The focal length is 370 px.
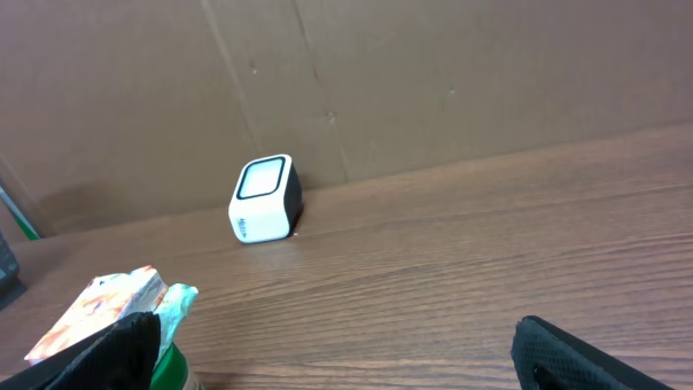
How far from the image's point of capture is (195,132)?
2.211 ft

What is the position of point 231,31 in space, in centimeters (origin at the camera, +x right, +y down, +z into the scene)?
(-18.1, -25.7, 57.9)

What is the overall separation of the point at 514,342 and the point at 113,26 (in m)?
0.750

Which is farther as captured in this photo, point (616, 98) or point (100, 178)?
point (100, 178)

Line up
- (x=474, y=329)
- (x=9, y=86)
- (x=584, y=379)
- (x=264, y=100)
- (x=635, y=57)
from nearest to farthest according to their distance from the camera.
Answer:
(x=584, y=379), (x=474, y=329), (x=635, y=57), (x=264, y=100), (x=9, y=86)

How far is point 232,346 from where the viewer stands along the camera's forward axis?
0.369 meters

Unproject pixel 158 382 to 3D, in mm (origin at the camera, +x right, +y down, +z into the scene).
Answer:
(-126, 126, 243)

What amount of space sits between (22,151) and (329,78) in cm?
70.8

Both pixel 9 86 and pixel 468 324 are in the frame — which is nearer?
pixel 468 324

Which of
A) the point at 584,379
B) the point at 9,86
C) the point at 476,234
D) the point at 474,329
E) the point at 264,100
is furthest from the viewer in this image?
the point at 9,86

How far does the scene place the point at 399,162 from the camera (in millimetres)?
626

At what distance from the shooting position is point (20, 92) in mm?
711

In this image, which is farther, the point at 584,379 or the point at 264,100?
the point at 264,100

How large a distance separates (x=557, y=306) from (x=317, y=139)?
1.432 ft

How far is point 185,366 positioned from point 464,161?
49.1 cm

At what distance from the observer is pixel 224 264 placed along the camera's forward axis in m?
0.524

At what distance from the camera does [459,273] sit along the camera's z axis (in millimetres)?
378

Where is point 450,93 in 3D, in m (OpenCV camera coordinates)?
(0.155, -0.152, 0.561)

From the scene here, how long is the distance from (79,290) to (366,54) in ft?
1.895

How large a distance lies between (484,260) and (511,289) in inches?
1.90

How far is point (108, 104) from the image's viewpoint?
0.685 meters

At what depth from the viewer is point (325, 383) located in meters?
0.302

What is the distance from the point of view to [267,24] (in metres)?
0.564
